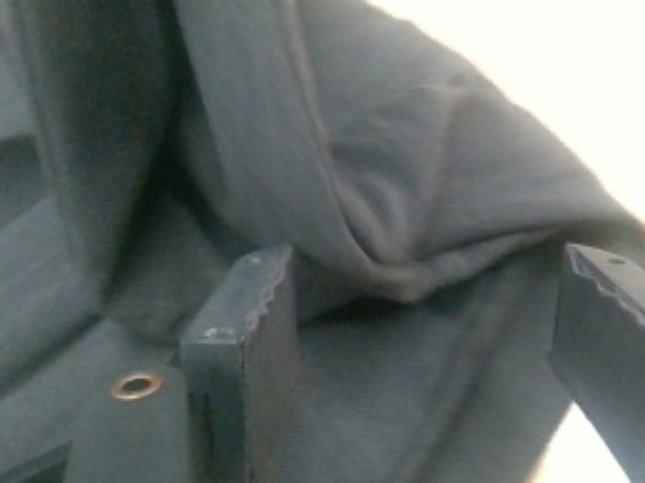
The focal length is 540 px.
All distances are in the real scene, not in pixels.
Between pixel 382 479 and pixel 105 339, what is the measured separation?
0.10 meters

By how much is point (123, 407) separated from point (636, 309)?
6.8 centimetres

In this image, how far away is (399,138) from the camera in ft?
0.46

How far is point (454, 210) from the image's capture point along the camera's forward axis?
135mm

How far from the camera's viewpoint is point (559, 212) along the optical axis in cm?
12.5

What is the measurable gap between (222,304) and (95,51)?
8.2 centimetres

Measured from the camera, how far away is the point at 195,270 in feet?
0.53

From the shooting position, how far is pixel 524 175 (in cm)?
13.4

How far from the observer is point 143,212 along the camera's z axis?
16.7 centimetres

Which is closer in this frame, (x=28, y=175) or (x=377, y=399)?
(x=377, y=399)

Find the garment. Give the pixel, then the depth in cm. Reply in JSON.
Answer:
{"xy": [352, 143], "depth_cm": 14.2}

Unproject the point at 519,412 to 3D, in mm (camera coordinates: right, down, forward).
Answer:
(42, 36, 110)

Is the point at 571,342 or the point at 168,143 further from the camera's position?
the point at 168,143

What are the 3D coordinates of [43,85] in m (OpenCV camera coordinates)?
(-0.062, -0.035, 0.128)

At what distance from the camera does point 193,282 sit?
157 mm

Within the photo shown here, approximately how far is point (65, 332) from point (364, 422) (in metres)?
0.10

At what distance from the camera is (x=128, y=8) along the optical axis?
131 millimetres

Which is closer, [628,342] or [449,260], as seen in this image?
[628,342]
